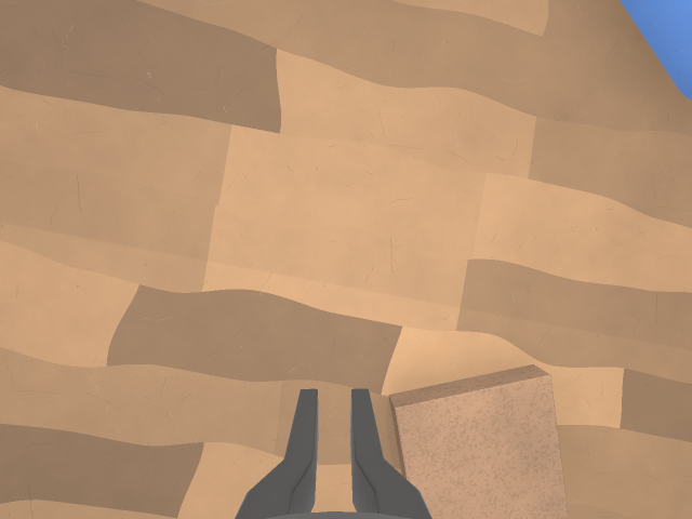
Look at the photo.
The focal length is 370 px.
What distance is the spot at pixel (428, 408) from the camera at? Round it. Spell it out.
=> twenty-four centimetres
Is the spot at pixel (567, 356) nearer the camera than the spot at pixel (223, 25), or is it the reverse?
=> the spot at pixel (223, 25)
How far does the box at (483, 446) sit from the spot at pixel (93, 404)? Round it. Spell it out.
=> twenty-five centimetres
Tell me the distance between the spot at pixel (682, 338) and the spot at pixel (428, 408). Round it. Spell it out.
=> twenty centimetres
camera to the box at (483, 446) distance pls
Round it. Spell it out.
=> twenty-four centimetres
Depth-wise, which is further back, the spot at pixel (217, 210) or the spot at pixel (682, 338)?
=> the spot at pixel (682, 338)
